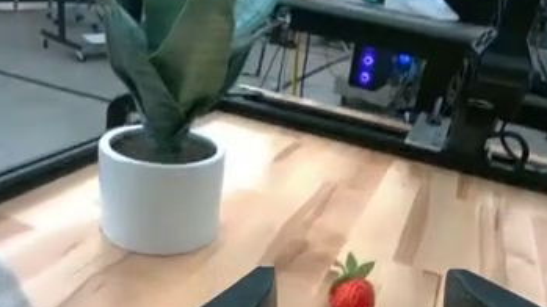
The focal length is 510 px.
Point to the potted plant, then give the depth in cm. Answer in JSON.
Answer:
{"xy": [163, 86], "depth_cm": 39.7}

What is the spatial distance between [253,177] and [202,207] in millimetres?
175

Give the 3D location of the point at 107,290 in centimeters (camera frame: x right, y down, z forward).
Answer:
(-12.4, 10.4, 38.7)

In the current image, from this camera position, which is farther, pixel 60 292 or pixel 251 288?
pixel 60 292

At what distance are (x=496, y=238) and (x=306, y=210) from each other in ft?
0.692

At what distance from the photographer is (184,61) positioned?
0.375m

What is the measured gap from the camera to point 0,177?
495mm

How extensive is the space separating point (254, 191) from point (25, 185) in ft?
0.747

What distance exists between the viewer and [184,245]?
443 mm

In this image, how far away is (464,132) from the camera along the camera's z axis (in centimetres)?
68.8

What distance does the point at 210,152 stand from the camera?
46.6 centimetres

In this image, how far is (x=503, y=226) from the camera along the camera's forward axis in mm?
566

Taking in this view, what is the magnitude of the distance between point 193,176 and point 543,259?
0.363m

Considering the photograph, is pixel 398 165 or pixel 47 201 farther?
pixel 398 165

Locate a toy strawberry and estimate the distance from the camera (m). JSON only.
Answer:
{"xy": [353, 292], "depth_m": 0.377}

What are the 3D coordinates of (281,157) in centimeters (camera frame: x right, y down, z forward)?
(1.2, 0.6, 68.5)

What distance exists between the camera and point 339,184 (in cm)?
62.8

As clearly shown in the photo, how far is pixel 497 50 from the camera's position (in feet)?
1.965

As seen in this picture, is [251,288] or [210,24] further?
[210,24]
